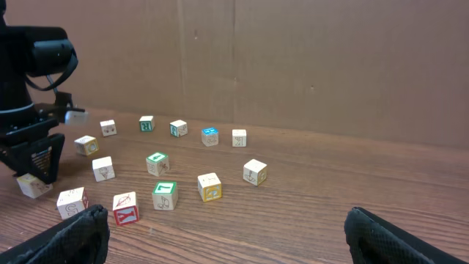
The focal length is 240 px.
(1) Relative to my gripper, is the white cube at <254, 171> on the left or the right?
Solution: right
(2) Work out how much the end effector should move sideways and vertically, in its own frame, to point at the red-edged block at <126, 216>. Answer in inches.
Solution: left 5.7 inches / down 6.7 inches
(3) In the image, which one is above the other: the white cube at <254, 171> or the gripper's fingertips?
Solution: the white cube at <254, 171>
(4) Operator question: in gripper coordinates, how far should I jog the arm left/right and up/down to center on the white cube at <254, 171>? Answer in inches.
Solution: right 1.4 inches / down 6.0 inches
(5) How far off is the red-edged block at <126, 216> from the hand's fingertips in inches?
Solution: 11.1 inches
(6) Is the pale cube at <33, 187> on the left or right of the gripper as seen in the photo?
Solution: left
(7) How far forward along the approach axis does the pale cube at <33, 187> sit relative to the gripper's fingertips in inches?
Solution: 8.8 inches
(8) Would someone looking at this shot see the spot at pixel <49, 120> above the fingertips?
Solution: yes
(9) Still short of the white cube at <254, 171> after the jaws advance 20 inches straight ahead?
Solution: no
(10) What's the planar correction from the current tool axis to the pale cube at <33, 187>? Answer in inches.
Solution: left 12.3 inches / down 6.3 inches
